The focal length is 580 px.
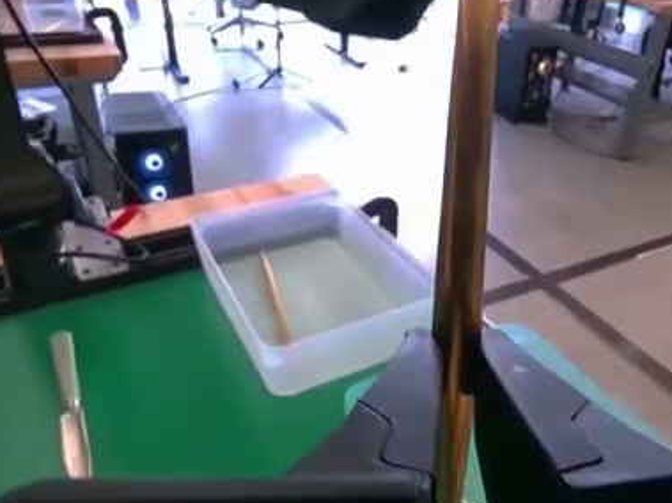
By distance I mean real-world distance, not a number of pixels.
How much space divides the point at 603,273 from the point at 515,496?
245.7cm

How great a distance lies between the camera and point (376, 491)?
0.110 ft

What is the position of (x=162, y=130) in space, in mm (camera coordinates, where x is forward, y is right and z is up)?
(2180, -612, 434)

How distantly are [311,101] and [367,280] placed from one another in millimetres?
3534

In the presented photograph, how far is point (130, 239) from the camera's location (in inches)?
28.63

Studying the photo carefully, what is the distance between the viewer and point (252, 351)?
0.534m

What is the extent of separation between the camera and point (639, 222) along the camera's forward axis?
2.667m

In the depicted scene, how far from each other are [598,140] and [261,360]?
3665mm

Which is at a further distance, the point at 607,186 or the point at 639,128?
the point at 639,128

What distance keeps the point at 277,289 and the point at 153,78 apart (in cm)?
413.4

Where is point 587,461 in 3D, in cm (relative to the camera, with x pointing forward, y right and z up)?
(5.8, 2.7, -2.2)

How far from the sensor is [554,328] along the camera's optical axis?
196.3cm

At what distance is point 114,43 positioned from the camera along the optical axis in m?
2.041

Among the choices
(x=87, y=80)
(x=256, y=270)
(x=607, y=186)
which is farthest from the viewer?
(x=607, y=186)

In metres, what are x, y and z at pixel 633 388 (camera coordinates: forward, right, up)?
(1.684, 0.928, -0.429)

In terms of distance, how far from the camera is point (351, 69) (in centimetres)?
477.6

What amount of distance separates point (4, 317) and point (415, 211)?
217.7 cm

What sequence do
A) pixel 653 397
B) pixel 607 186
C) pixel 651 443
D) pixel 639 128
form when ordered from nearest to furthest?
pixel 651 443 → pixel 653 397 → pixel 607 186 → pixel 639 128

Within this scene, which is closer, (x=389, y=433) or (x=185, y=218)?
(x=389, y=433)

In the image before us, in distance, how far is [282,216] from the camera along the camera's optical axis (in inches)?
29.16

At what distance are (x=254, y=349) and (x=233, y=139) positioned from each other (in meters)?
3.058

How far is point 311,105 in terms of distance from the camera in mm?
4007

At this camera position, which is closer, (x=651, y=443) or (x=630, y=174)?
(x=651, y=443)
